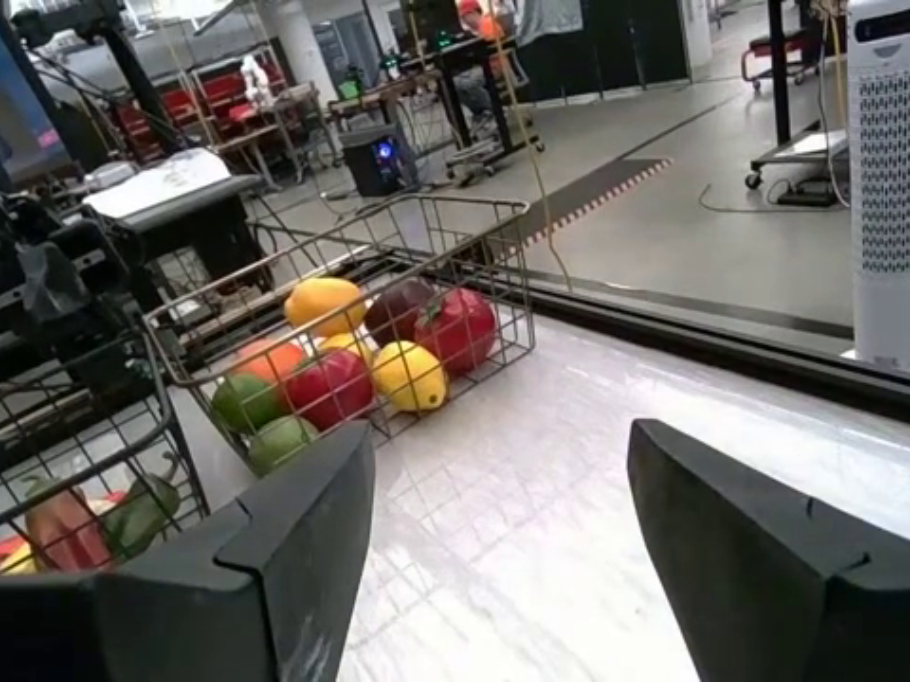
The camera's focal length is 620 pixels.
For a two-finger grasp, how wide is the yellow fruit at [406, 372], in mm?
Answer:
57 millimeters
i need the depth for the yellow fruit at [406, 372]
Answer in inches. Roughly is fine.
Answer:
19 inches
